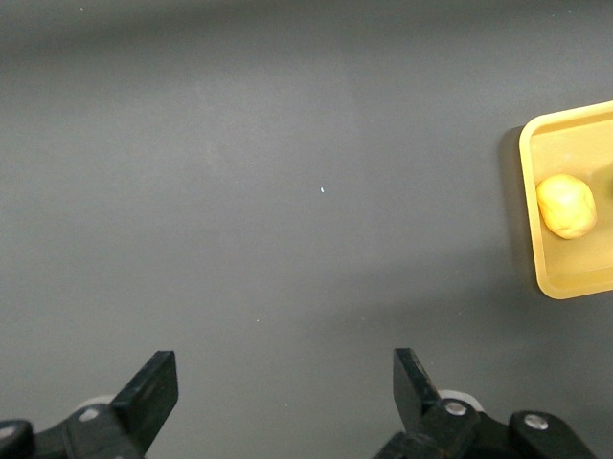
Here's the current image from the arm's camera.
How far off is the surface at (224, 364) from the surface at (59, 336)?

25.7 cm

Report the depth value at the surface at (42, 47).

51.5 cm

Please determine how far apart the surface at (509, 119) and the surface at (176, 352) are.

60.3 cm

